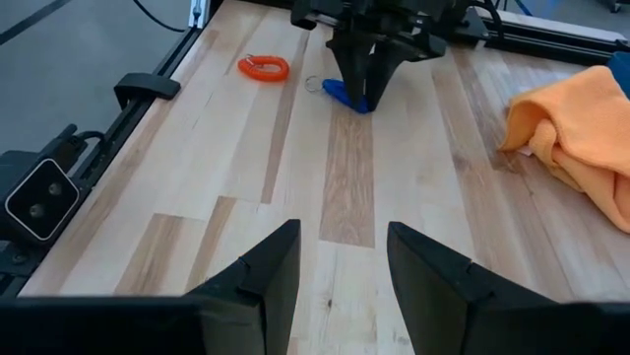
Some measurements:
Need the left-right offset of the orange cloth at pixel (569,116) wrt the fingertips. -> 0.240 metres right
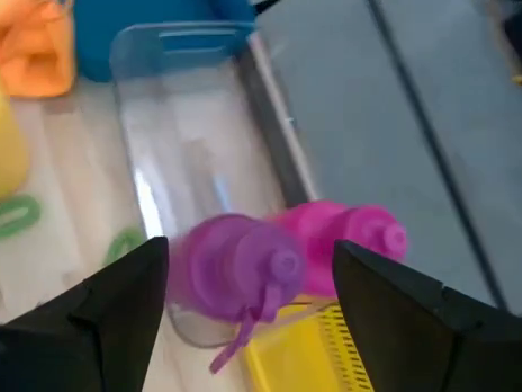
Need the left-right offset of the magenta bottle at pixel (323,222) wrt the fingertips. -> 0.065 metres right
